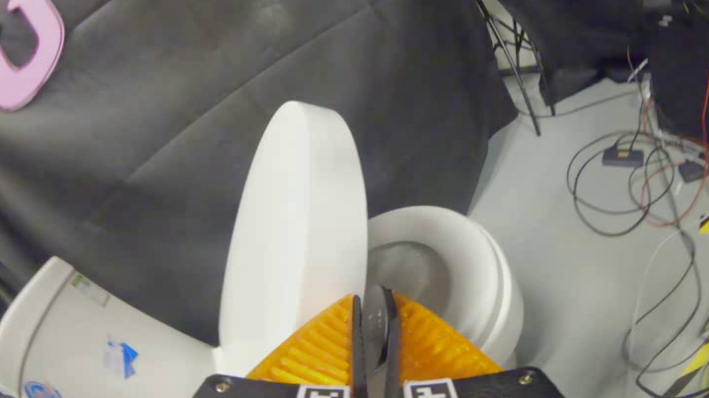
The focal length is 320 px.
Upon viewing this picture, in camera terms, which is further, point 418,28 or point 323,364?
point 418,28

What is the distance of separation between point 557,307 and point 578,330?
0.262 ft

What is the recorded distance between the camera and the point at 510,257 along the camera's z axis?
0.714m

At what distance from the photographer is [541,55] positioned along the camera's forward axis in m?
0.933

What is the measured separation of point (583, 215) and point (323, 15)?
82.7 cm

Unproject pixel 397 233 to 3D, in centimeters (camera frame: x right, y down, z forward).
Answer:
(5.6, 5.3, 41.7)

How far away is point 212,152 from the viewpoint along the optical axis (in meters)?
0.628

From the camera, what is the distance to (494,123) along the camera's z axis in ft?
3.451

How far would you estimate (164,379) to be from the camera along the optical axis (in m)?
0.316

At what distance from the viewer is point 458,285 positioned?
0.310 metres

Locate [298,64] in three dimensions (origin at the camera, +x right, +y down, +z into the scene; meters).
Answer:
(-0.124, -0.329, 0.632)

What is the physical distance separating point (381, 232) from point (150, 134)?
0.517 m

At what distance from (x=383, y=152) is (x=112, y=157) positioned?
24.75 inches

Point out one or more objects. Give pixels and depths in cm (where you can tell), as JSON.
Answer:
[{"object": "yellow-and-black striped tape", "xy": [674, 380]}, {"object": "tank", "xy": [73, 361]}, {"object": "pale floor", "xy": [566, 272], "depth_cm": 58.0}, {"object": "bowl", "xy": [418, 267], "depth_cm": 40.2}, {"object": "open seat", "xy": [477, 272], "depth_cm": 30.0}, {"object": "dark stand", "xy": [689, 55]}]

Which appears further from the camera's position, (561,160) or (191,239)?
(561,160)

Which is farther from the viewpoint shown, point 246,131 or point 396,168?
point 396,168

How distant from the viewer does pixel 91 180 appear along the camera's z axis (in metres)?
0.530

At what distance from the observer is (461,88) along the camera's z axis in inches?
32.39
